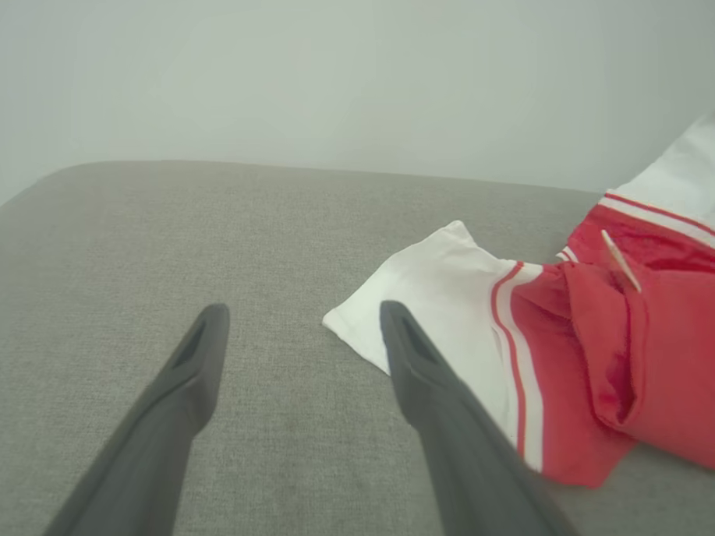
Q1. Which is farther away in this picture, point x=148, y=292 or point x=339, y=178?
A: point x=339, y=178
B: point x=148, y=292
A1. A

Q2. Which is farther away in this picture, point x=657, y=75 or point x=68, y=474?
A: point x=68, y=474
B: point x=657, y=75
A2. B

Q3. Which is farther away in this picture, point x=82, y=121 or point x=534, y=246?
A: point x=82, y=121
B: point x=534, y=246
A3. A

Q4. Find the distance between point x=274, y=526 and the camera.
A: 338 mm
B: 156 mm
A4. B

